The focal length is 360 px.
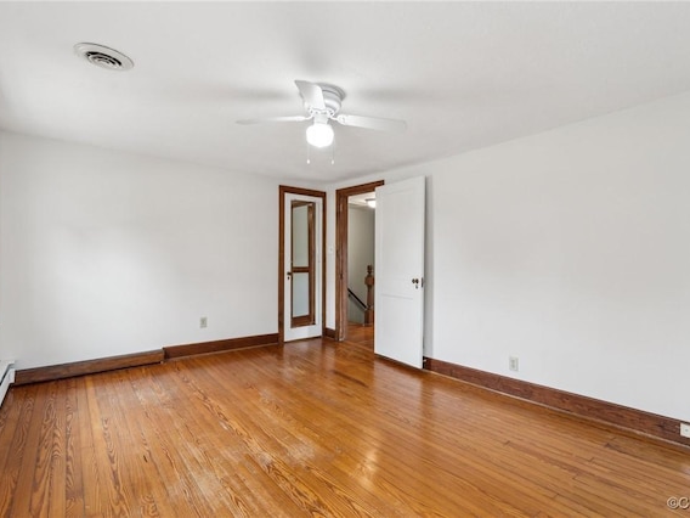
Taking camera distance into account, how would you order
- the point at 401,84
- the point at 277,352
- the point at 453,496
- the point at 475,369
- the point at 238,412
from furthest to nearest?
1. the point at 277,352
2. the point at 475,369
3. the point at 238,412
4. the point at 401,84
5. the point at 453,496

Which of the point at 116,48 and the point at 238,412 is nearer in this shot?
the point at 116,48

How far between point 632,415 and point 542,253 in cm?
132

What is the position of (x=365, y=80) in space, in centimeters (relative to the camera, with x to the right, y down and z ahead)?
(12, -109, 219)

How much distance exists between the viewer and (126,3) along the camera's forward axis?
1.57 meters

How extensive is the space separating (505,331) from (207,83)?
10.2ft

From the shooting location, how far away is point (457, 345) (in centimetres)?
364

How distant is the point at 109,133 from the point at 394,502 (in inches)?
144

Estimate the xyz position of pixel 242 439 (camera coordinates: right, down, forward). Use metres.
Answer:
(-0.68, 1.21, 2.40)

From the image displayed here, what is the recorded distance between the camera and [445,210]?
12.4 ft

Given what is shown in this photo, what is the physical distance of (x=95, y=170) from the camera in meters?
3.75

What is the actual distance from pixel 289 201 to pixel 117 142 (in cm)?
220

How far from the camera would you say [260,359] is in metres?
4.29

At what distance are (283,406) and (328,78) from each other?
8.06 ft

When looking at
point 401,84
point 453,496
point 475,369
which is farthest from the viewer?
point 475,369

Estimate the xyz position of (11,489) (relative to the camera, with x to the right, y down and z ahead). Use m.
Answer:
(-1.74, 1.20, 1.91)

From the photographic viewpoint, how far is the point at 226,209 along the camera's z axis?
4.61 metres

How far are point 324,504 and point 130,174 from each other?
3.77m

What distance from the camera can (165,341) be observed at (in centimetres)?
419

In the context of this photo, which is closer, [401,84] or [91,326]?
[401,84]

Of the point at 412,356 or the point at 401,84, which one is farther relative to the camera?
the point at 412,356

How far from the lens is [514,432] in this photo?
250cm

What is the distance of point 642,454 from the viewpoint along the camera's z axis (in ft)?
7.19
